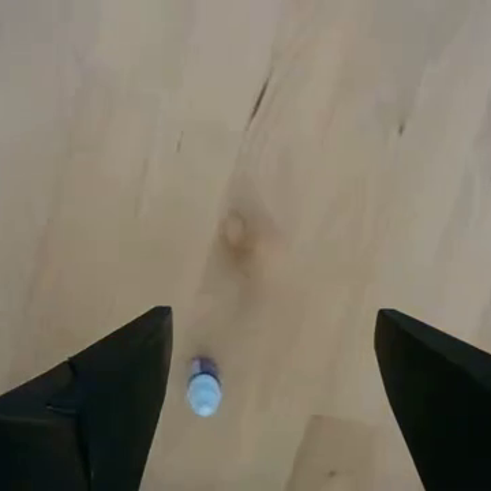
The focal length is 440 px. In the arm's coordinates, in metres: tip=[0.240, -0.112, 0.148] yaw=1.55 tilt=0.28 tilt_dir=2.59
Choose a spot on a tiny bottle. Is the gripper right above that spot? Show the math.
Tiny bottle: at (205, 389)
Where the gripper would land: (211, 254)
Error right in the image ~ -0.008 m
Error up in the image ~ -0.072 m
Image right, in the arm's axes = (cos(yaw), sin(yaw)) = (cos(1.55), sin(1.55)) = (0.021, 1.000)
Image up, in the arm's axes = (-sin(yaw), cos(yaw)) = (-1.000, 0.021)
Move = error right * image right + error up * image up = -0.008 * (0.021, 1.000) + (-0.072) * (-1.000, 0.021) = (0.072, -0.010) m
Target = tip + move = (0.240, -0.112) + (0.072, -0.010) = (0.312, -0.122) m
Distance to move = sqrt(0.072**2 + (-0.010)**2) = 0.073 m
Lined up (within 0.02 m)? 0.073 >= 0.02, so no
